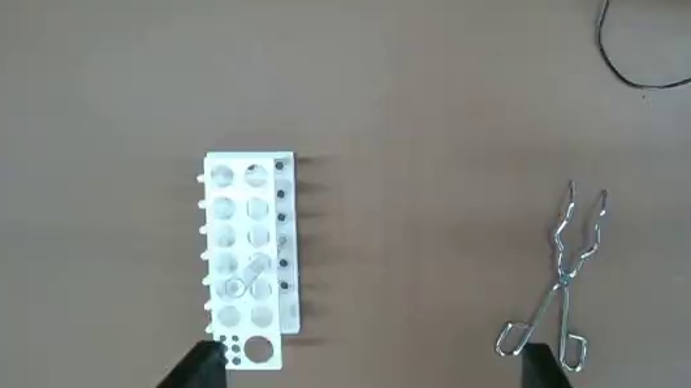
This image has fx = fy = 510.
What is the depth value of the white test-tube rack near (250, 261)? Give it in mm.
507
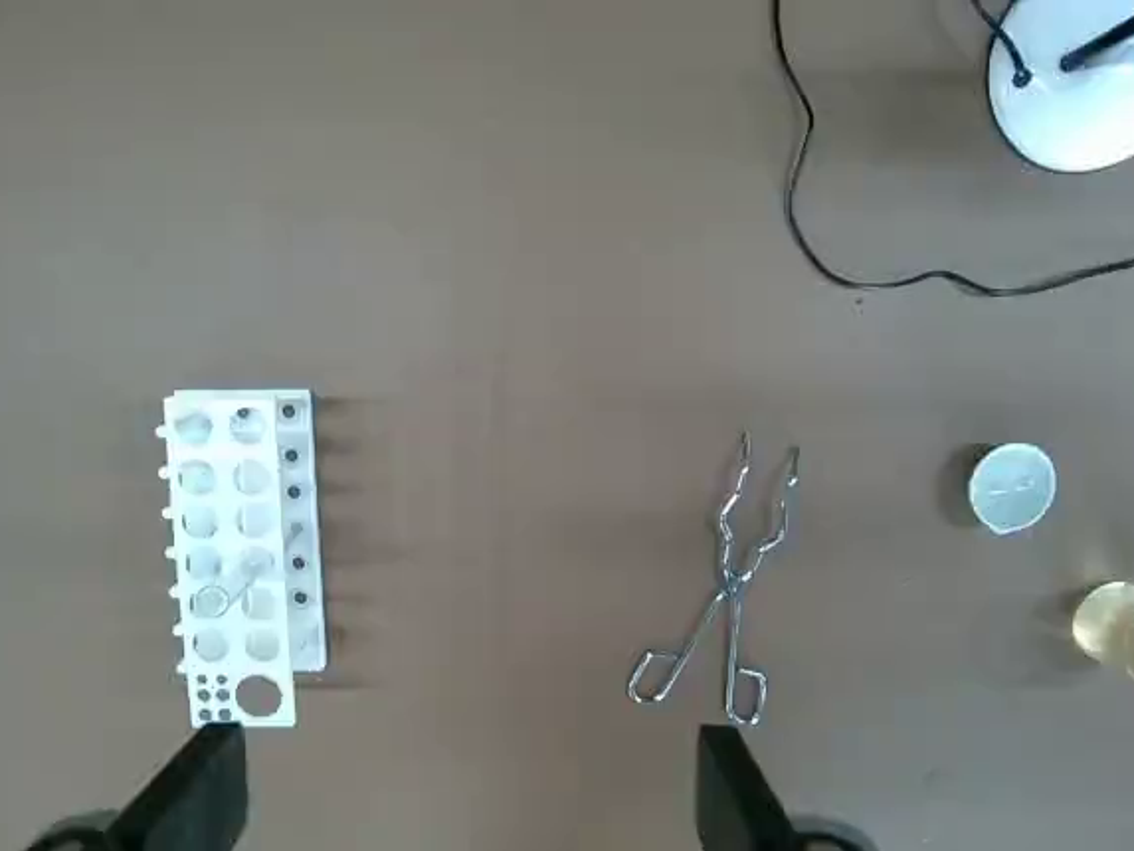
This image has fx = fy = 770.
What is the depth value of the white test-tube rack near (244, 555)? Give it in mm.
492
